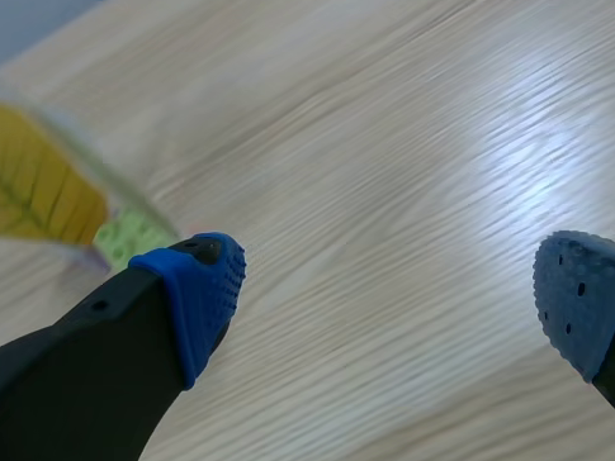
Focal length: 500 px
<question>What depth does the camera see point (443, 174) at?</question>
<answer>Close to 0.233 m.</answer>
<question>I'd like the distance from the camera to point (81, 436).</question>
<answer>I'd estimate 0.080 m.</answer>
<question>how far is it point (443, 174) to point (392, 357)</question>
<answer>~0.090 m</answer>
